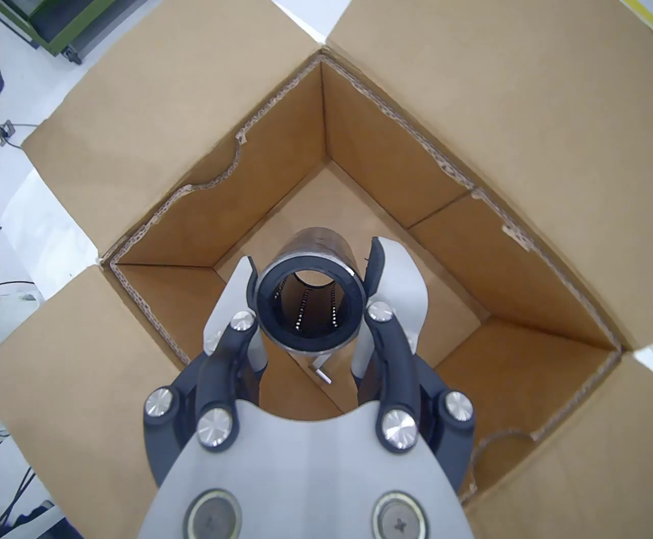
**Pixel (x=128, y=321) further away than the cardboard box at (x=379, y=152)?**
No

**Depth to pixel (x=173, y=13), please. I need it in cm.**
Around 17.3cm

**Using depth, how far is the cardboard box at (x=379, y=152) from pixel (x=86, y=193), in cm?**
Around 23.6cm

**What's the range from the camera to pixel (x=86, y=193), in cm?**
Around 17.3cm

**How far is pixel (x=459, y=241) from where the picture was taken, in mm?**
Around 222mm

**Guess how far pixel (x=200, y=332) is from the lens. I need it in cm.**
Around 20.6cm

